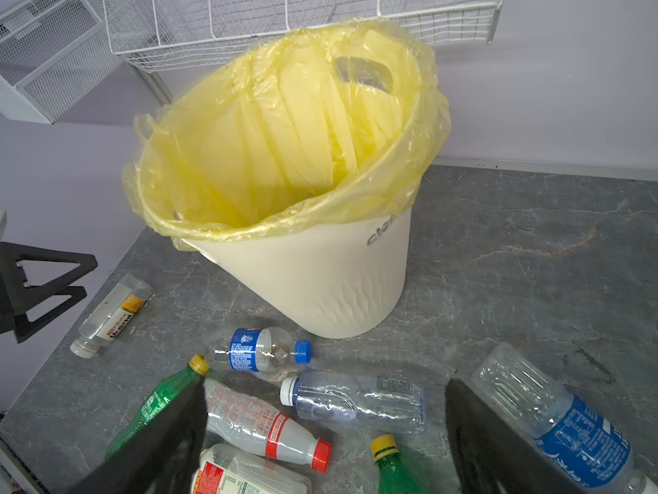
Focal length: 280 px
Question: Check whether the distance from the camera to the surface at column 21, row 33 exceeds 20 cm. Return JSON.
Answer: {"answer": true}

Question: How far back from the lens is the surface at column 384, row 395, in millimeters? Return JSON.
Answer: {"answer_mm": 332}

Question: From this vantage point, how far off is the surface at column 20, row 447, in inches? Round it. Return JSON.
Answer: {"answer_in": 19}

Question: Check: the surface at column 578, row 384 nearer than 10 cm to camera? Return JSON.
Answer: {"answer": false}

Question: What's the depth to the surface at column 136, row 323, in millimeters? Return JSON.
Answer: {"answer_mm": 548}

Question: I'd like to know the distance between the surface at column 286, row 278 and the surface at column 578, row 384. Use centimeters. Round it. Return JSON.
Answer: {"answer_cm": 37}

